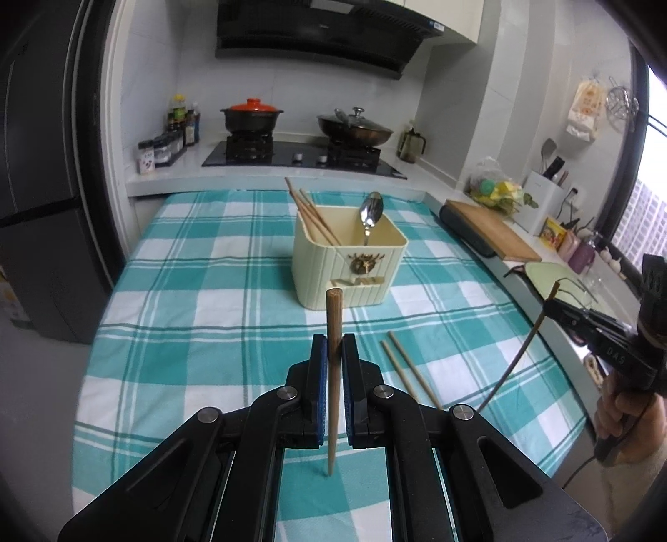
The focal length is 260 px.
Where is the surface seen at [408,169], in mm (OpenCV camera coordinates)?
(347, -480, 1055)

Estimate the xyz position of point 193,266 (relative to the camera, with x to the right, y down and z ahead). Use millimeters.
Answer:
(-255, -18, 429)

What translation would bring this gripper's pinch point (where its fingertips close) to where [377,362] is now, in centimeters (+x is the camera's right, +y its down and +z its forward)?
(6.4, 8.6, 21.5)

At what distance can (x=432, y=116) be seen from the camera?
102.7 centimetres

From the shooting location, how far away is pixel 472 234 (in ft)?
2.081

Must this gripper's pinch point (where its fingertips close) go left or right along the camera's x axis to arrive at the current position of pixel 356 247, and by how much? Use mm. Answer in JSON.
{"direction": "right", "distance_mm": 33}

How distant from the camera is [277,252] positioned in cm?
50.2

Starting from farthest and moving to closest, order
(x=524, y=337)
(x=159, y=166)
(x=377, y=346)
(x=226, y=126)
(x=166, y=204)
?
(x=226, y=126) → (x=159, y=166) → (x=166, y=204) → (x=524, y=337) → (x=377, y=346)

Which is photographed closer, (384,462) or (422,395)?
(384,462)

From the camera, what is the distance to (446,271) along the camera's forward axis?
55.8cm

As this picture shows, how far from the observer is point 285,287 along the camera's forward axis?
1.415ft

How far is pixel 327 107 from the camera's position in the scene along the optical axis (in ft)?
3.476

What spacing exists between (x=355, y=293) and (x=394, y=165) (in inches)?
34.05

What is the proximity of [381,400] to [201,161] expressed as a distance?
3.011 feet

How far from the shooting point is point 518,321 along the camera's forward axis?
0.464 m

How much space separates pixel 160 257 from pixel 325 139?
1.017 meters

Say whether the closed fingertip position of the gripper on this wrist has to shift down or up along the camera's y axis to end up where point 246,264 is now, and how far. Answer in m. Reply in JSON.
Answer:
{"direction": "up", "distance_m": 0.057}

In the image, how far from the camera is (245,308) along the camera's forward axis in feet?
1.242

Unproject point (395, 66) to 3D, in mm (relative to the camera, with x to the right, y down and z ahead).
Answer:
(300, -983, 887)

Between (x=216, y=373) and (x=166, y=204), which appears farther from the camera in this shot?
(x=166, y=204)

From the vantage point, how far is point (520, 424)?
273 millimetres

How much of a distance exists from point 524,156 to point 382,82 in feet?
2.507

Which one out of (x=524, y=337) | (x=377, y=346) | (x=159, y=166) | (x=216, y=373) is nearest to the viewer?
(x=216, y=373)

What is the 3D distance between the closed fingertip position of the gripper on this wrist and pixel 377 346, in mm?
257

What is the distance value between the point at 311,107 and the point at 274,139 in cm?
23.7

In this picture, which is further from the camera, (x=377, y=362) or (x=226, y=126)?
(x=226, y=126)

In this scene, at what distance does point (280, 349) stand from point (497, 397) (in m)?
0.347
